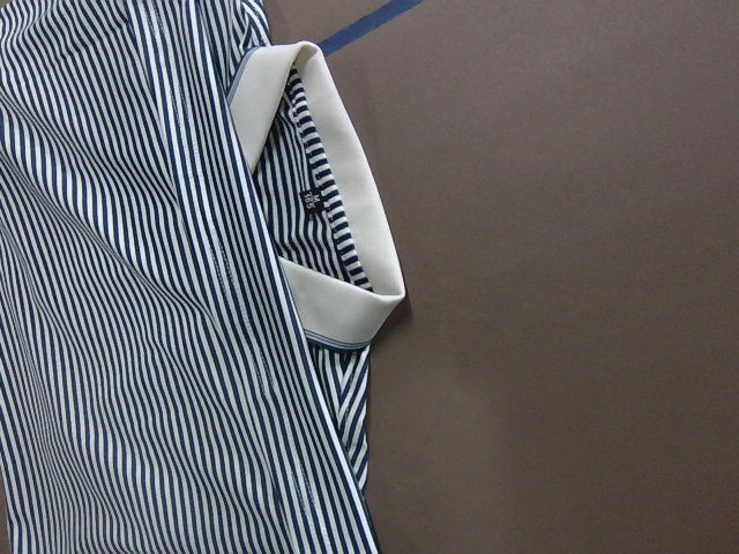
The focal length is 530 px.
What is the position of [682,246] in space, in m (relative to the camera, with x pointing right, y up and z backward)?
(0.149, 0.014, -0.255)

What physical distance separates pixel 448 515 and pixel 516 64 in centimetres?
24.4

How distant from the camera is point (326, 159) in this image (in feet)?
0.998

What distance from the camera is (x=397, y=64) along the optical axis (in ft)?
0.991

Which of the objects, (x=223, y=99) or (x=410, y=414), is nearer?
(x=410, y=414)

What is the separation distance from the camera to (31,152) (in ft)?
1.251

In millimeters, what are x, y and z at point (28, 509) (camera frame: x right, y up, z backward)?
(-247, -169, -382)

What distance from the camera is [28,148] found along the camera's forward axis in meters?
0.382

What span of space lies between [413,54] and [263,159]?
0.109 meters

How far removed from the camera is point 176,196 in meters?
0.333

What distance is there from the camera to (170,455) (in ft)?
1.117

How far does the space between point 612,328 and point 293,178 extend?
0.640 feet

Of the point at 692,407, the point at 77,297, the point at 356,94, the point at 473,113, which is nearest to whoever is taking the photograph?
the point at 692,407

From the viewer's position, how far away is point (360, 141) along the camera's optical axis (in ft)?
1.013

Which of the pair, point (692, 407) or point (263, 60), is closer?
point (692, 407)

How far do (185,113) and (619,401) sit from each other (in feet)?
0.974

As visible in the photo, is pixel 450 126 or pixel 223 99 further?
pixel 223 99

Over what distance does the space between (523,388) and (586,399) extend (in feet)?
0.100

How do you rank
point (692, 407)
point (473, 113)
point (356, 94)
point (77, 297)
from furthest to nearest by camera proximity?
point (77, 297), point (356, 94), point (473, 113), point (692, 407)

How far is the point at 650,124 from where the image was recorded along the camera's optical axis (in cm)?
26.1

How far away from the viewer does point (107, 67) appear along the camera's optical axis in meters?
0.364

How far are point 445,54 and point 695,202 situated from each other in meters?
0.149

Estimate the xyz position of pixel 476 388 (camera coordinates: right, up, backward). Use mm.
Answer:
(56, -61, -286)
